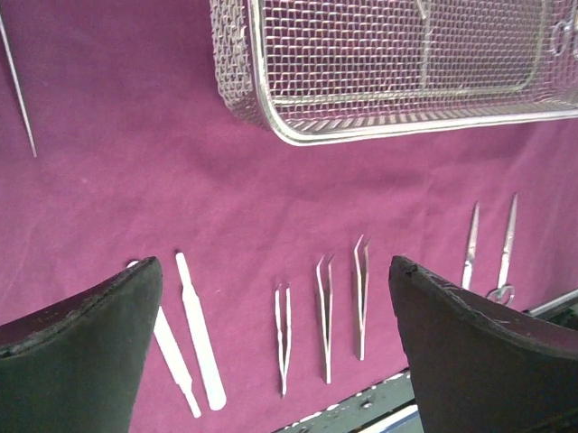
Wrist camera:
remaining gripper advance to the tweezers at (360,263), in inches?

3.5 in from the fingertips.

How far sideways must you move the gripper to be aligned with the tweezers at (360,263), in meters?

Maybe 0.068 m to the right.

